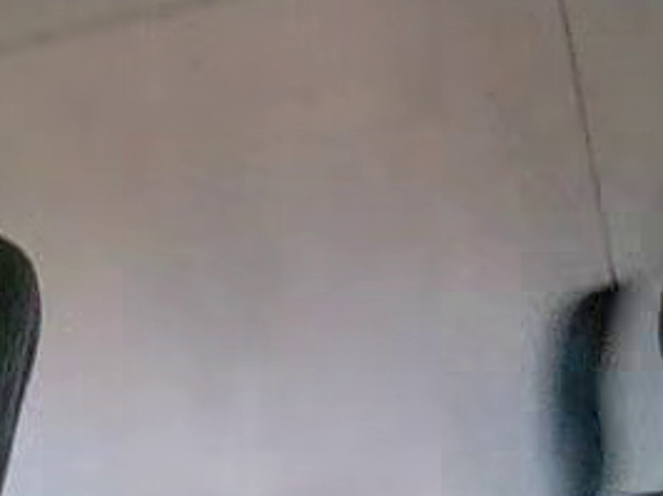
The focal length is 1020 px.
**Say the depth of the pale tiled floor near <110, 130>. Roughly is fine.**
0.59 meters.

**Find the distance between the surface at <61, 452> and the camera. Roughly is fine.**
0.60 meters.

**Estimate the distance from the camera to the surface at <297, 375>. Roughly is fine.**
0.59 meters.

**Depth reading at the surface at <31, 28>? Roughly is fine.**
0.59 meters.

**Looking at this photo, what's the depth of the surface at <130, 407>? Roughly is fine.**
0.60 meters.

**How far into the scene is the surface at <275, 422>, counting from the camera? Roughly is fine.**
0.59 meters.

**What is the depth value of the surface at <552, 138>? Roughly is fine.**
0.57 meters.

